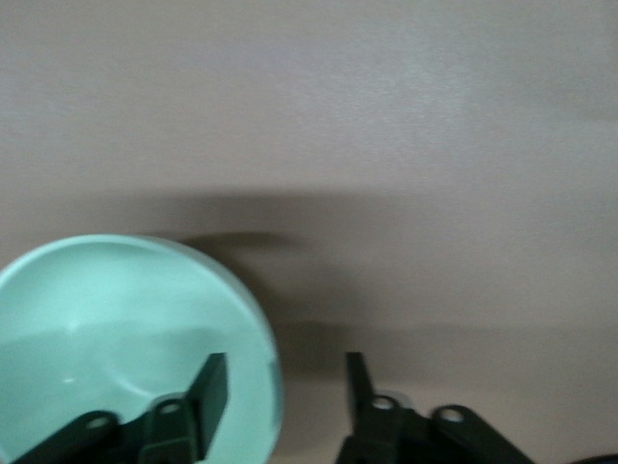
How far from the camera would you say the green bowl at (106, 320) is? Looks like 20.4cm.
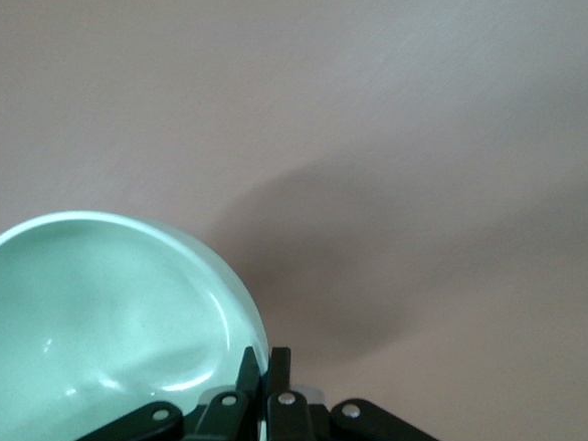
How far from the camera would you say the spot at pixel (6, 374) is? Looks like 17.7cm.
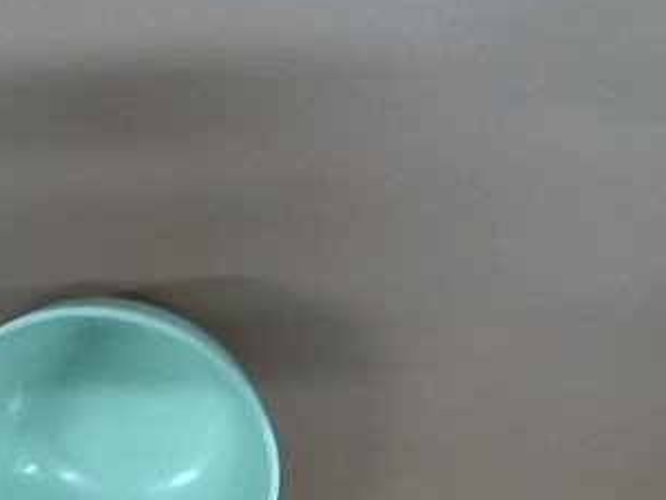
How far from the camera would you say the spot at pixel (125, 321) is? Looks like 34.0cm.
